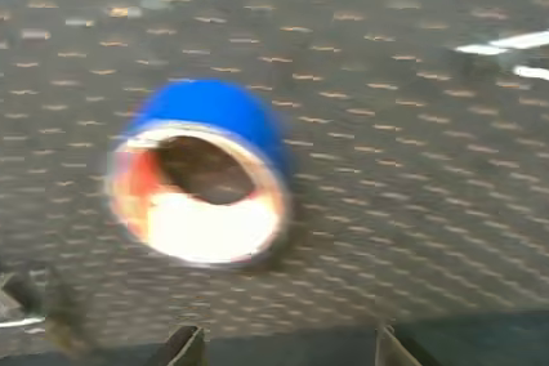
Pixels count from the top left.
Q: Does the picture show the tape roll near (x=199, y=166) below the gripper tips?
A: no
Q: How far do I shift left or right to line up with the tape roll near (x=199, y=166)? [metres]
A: 0.059 m left
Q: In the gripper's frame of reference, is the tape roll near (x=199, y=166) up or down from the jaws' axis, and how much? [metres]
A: 0.029 m down
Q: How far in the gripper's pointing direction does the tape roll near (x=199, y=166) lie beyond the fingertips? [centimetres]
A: approximately 16.3 cm
